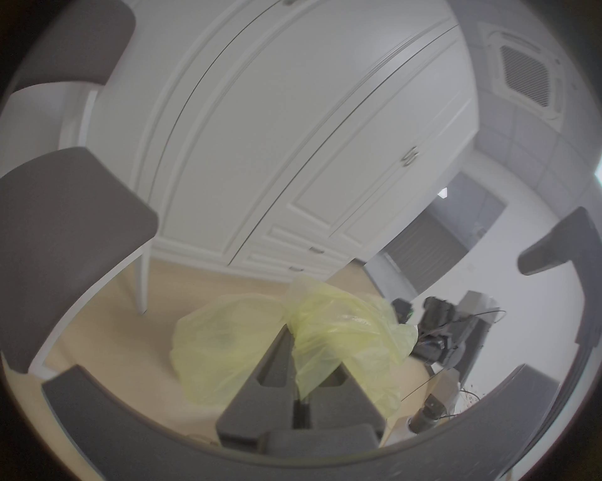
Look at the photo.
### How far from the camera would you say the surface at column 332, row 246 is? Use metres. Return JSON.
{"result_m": 0.958}

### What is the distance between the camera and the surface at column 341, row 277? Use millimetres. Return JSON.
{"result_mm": 1762}

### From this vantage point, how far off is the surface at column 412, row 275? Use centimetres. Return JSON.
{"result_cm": 500.8}

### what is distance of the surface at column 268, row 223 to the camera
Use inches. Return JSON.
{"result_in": 25.8}

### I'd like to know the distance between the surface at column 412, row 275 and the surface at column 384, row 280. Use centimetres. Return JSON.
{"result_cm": 298.9}

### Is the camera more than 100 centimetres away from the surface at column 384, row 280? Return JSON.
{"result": true}

